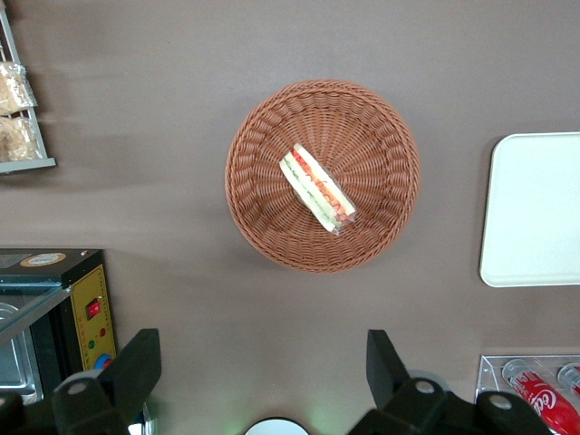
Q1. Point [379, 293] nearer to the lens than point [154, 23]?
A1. no

